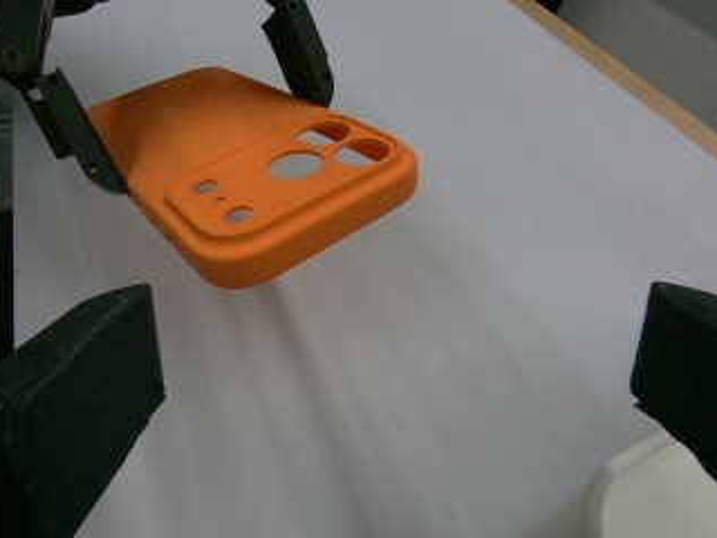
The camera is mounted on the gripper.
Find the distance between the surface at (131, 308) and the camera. roughly 7.9 cm
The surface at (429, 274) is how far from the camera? roughly 26.2 cm
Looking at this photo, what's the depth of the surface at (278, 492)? roughly 17.6 cm
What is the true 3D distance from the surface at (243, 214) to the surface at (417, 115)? roughly 26.7 cm
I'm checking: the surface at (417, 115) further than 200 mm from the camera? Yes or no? yes
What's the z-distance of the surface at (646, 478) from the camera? roughly 20.5 cm
